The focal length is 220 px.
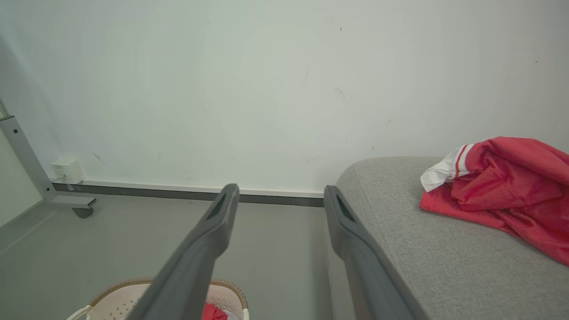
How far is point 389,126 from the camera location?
2.207ft

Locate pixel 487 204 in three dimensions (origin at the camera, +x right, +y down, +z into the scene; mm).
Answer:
(251, 33, 255)

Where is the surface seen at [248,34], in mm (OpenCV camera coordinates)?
(-95, -386, 582)

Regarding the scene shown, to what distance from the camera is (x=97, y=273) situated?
0.593 meters

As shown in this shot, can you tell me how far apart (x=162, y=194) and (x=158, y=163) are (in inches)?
5.58

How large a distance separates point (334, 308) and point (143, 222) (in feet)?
2.331

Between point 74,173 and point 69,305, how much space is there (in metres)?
0.551

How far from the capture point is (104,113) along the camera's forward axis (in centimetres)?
72.8

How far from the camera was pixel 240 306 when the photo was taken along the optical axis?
0.397 meters

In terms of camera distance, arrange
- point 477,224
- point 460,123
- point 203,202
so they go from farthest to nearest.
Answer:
point 203,202, point 460,123, point 477,224

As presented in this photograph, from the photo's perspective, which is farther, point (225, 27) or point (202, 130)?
point (202, 130)

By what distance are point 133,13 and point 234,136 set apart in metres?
0.435

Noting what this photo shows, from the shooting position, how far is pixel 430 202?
0.301 metres

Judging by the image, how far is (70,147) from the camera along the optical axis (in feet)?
2.652

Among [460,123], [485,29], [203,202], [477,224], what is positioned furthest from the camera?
[203,202]

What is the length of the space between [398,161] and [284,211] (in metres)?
0.486

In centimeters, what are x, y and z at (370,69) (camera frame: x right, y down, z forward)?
(24.0, -29.9, 59.8)

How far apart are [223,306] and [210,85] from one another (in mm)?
592

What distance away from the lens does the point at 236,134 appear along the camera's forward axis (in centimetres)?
72.9

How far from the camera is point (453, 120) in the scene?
2.116 ft

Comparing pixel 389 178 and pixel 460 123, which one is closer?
pixel 389 178

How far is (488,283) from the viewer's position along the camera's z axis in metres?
0.206

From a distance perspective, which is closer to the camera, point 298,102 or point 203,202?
point 298,102
